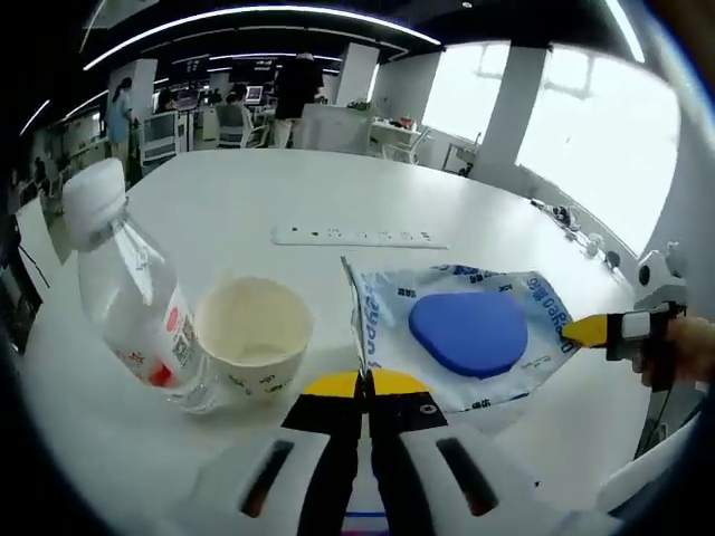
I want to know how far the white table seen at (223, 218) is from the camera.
0.340 metres
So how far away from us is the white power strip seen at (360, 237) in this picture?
0.372 metres
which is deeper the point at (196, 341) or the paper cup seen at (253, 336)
the paper cup seen at (253, 336)
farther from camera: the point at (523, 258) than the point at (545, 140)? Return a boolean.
false
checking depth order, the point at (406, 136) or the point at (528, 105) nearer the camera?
the point at (528, 105)
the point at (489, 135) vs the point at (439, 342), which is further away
the point at (489, 135)
